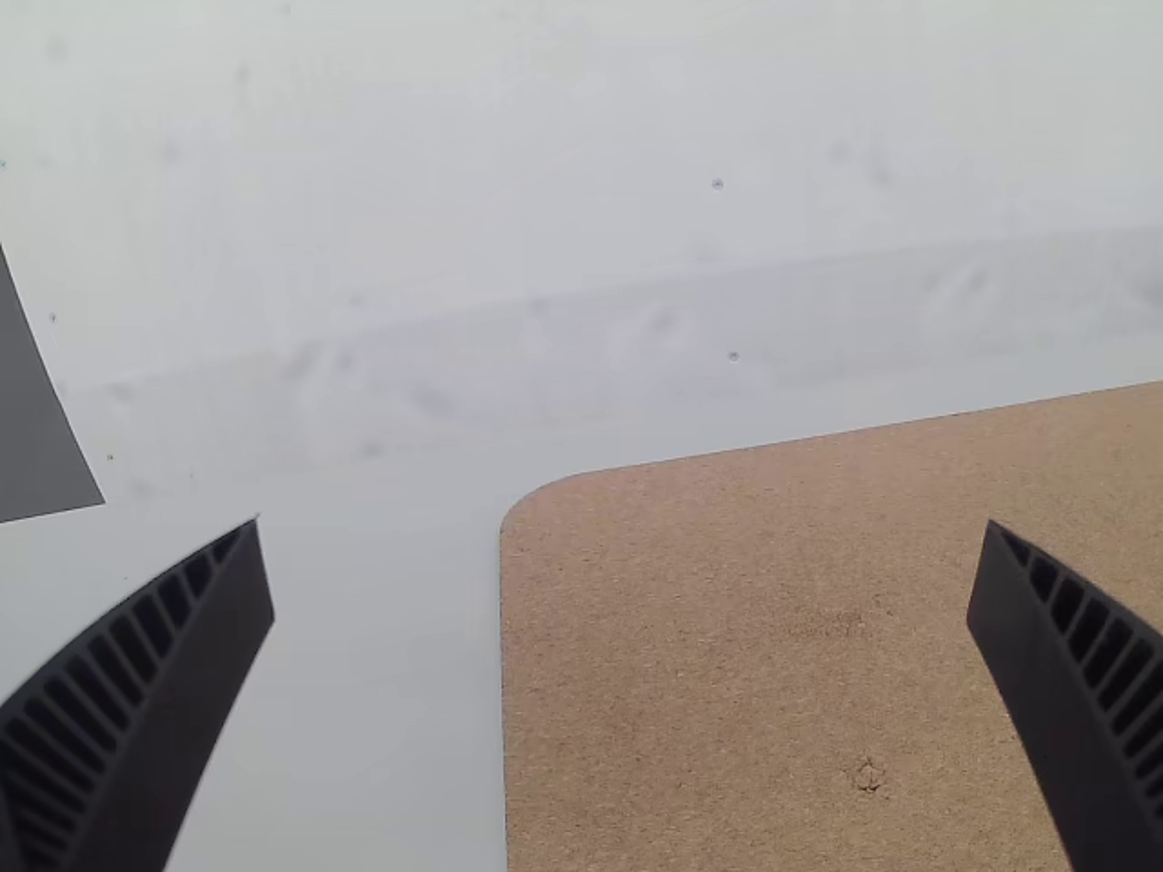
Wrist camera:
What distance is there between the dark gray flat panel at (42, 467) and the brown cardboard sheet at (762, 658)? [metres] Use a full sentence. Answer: In the real scene, the dark gray flat panel at (42, 467) and the brown cardboard sheet at (762, 658) are separated by 0.748 m, point to point.
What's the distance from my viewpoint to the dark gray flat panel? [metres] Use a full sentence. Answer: The depth of the dark gray flat panel is 0.795 m.
